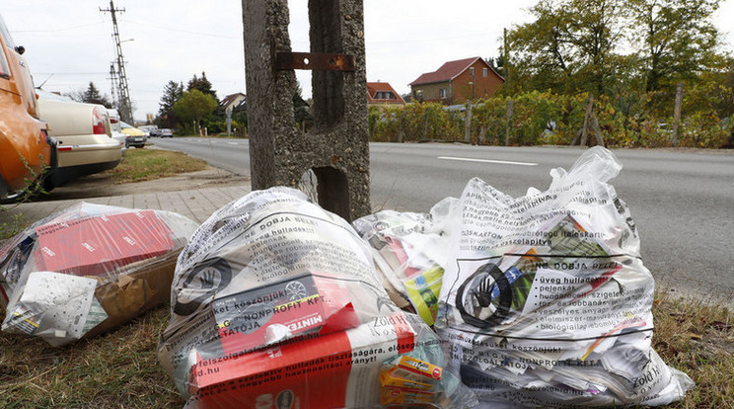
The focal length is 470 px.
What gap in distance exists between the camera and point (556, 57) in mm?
26719

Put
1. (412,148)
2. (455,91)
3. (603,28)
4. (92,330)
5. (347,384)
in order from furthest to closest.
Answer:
(455,91)
(603,28)
(412,148)
(92,330)
(347,384)

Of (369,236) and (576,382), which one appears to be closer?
(576,382)

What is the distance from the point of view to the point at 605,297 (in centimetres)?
133

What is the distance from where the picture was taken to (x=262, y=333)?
1.10 metres

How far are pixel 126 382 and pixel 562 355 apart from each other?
1325 mm

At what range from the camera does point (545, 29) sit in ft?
86.1

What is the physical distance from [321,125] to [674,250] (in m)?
2.36

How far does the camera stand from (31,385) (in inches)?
58.3

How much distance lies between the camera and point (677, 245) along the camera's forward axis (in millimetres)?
3094

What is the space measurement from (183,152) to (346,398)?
18730 mm

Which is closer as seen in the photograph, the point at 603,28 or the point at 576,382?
the point at 576,382

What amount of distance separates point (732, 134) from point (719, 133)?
0.23 m

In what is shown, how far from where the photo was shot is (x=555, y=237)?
1.38 m

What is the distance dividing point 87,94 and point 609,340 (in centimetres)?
8697

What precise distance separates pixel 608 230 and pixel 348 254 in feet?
2.59

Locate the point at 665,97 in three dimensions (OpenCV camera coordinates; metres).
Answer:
(8.45, -3.03, 13.33)

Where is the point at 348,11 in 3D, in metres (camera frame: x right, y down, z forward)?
(-0.09, -0.91, 2.21)

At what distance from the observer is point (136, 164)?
1138 centimetres

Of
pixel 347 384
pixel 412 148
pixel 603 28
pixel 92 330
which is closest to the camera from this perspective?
pixel 347 384

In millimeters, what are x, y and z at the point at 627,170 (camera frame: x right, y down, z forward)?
(3617, -472, 6527)

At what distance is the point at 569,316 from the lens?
130 centimetres

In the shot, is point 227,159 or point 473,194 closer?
point 473,194
